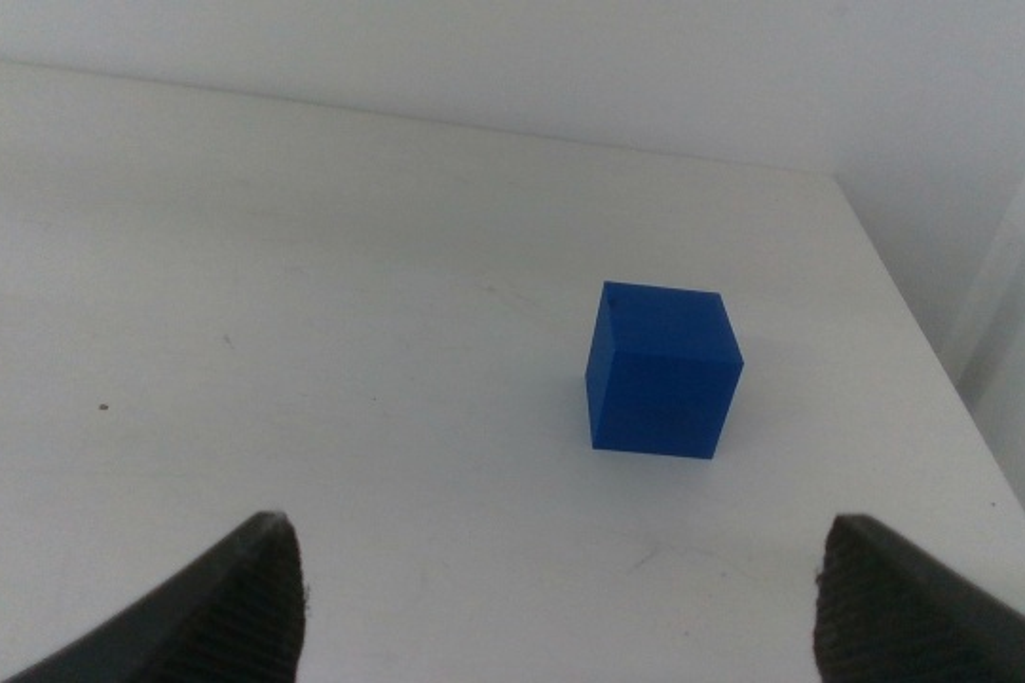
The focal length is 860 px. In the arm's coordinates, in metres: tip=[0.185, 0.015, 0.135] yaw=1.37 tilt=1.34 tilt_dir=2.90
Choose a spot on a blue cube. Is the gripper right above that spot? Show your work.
Blue cube: at (665, 363)
Spot straight below the gripper: below the picture
Gap right in the picture ≈ 0.062 m
Gap up in the picture ≈ 0.188 m
Picture right, in the arm's axes = (cos(yaw), sin(yaw)) = (cos(1.37), sin(1.37)) = (0.199, 0.980)
Picture up, in the arm's axes = (-sin(yaw), cos(yaw)) = (-0.980, 0.199)
Move = gap right * picture right + gap up * picture up = 0.062 * (0.199, 0.980) + 0.188 * (-0.980, 0.199) = (-0.172, 0.098) m
New position = tip + move = (0.185, 0.015) + (-0.172, 0.098) = (0.013, 0.113) m
Distance to move = sqrt((-0.172)^2 + 0.098^2) = 0.198 m
Lined up (within 0.02 m)? 0.198 >= 0.02, so no
